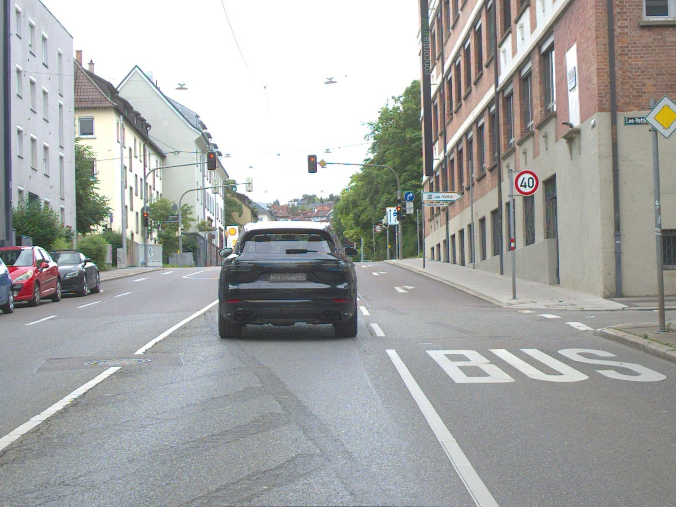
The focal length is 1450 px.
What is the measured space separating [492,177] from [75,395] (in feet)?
141

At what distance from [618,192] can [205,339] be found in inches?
547

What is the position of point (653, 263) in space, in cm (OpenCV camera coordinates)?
(683, 22, 3143)

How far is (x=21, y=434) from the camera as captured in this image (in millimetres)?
10875

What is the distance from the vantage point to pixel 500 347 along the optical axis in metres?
18.8

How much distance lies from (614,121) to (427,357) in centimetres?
1557

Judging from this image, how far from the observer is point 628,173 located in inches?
1234

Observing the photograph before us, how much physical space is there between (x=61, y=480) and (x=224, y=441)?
1928 millimetres

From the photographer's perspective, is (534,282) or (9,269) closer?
(9,269)

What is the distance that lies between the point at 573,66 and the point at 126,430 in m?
26.9

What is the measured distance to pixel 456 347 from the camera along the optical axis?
739 inches

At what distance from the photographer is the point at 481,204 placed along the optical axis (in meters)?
58.2

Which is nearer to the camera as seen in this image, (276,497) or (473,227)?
(276,497)

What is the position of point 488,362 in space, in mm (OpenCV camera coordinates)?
(1722, 1242, 16643)

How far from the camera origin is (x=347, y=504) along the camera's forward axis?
26.5ft

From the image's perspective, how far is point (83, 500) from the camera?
8345 mm

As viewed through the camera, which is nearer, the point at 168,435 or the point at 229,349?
the point at 168,435

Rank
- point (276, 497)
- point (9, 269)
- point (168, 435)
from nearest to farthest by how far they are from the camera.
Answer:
point (276, 497) → point (168, 435) → point (9, 269)

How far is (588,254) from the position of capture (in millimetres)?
34583

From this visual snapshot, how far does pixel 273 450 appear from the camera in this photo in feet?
32.9

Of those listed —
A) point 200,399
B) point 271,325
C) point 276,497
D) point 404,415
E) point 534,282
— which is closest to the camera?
point 276,497

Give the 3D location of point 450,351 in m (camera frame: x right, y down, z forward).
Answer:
(1.42, 1.22, 18.21)

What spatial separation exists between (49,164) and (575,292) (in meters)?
40.8
